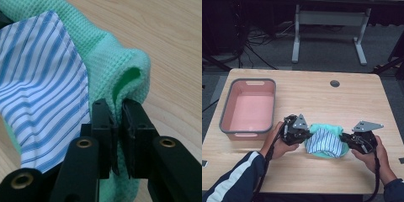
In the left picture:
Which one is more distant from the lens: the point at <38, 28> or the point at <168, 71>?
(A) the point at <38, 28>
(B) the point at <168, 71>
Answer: B
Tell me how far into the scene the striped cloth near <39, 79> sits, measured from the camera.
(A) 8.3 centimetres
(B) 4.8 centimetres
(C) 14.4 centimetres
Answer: C
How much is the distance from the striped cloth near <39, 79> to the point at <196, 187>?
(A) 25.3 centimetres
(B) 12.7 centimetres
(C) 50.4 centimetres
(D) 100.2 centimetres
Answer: B
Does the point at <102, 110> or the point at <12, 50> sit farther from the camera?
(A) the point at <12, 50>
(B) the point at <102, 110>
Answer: A
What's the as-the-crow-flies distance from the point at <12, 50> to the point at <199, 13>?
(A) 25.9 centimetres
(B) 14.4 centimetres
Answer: A
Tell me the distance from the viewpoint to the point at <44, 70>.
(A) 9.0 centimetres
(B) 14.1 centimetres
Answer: B
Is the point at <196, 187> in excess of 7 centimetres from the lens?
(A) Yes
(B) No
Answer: B
